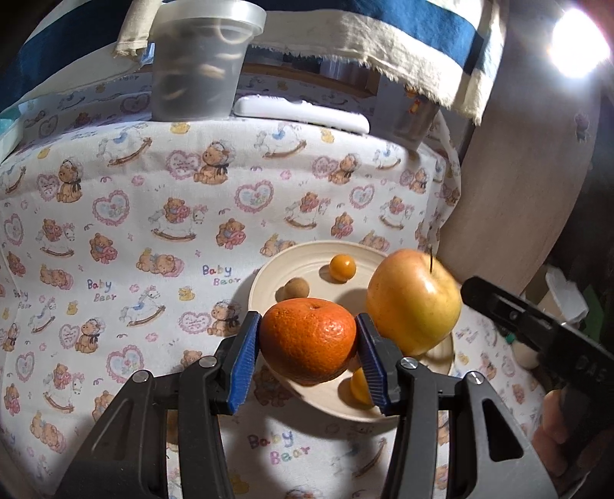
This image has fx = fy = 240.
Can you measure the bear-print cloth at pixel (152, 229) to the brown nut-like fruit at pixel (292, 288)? about 0.138 m
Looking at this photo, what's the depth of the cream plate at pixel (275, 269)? about 0.223 m
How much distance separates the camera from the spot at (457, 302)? about 0.160 m
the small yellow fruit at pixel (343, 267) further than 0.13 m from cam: yes
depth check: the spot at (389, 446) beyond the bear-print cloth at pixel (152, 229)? no
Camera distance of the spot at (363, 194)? about 0.273 m
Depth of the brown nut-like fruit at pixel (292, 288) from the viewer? about 0.207 m
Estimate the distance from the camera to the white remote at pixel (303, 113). about 0.194 m
